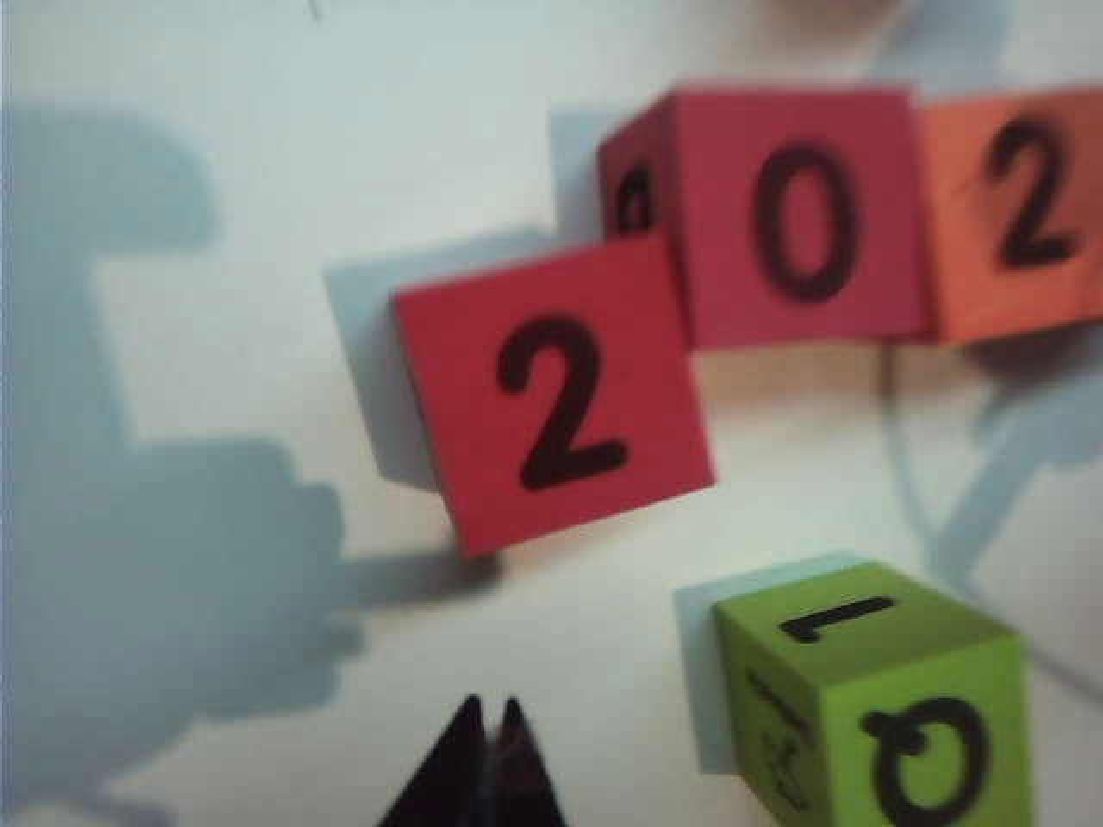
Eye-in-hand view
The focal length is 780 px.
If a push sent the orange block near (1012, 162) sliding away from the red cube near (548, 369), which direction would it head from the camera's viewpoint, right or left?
Right

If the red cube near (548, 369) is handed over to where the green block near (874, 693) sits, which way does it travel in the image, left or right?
Right

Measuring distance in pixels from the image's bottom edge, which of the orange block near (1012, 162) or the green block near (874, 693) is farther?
The orange block

